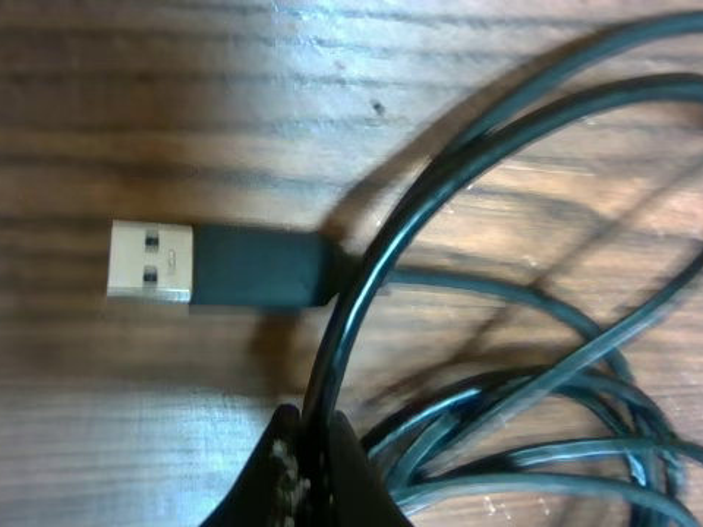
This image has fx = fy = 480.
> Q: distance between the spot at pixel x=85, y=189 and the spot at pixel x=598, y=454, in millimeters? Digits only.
139
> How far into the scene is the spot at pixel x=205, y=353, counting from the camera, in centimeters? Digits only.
9.2
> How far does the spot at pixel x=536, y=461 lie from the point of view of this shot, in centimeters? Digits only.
13.0
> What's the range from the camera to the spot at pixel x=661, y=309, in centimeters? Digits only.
12.7
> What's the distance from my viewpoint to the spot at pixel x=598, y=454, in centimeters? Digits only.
13.2
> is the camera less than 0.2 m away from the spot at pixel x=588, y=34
yes
